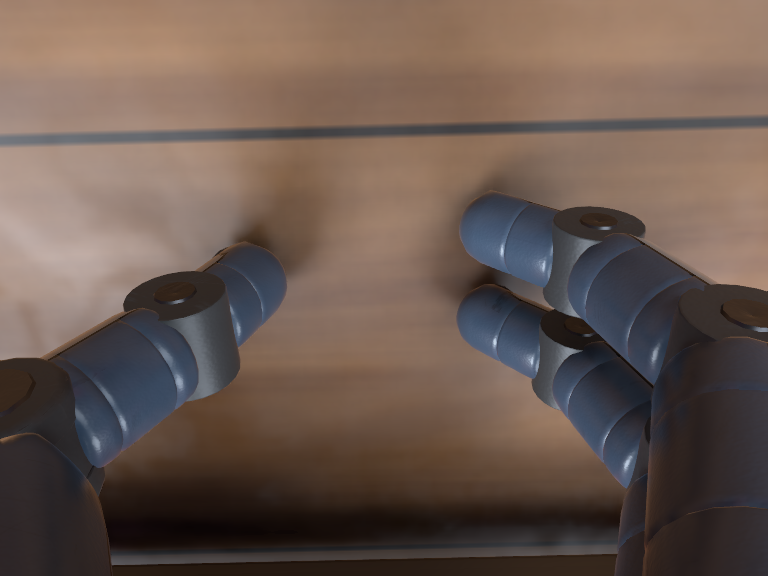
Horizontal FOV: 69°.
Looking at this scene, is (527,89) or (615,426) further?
(527,89)

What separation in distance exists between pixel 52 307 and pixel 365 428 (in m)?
0.088

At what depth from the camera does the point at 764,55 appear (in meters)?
0.112

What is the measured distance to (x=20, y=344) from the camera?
14.5 centimetres

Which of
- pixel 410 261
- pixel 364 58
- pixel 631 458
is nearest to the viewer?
pixel 631 458

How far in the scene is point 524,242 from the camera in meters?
0.107

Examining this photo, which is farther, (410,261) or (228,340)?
(410,261)

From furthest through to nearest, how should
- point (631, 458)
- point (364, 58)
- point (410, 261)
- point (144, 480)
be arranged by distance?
point (144, 480) → point (410, 261) → point (364, 58) → point (631, 458)

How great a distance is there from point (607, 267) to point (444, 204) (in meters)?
0.045

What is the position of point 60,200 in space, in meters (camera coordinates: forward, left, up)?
(0.126, 0.073, 0.020)

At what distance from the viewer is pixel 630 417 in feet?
0.304

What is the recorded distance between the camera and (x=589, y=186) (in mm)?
125

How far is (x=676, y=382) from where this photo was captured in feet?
0.222

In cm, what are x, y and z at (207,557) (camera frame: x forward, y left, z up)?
(19.1, 6.0, -9.2)

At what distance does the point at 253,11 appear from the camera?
10.7cm

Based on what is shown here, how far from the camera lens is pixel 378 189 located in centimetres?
12.5

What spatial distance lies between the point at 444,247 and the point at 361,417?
0.189ft

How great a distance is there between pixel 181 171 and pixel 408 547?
0.464ft

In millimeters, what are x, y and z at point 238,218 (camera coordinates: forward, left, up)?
(128, 33, 16)

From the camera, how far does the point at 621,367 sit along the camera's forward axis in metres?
0.101

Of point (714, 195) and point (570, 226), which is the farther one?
point (714, 195)

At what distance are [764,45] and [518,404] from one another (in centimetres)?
10.0

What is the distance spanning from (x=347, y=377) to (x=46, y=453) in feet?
0.287
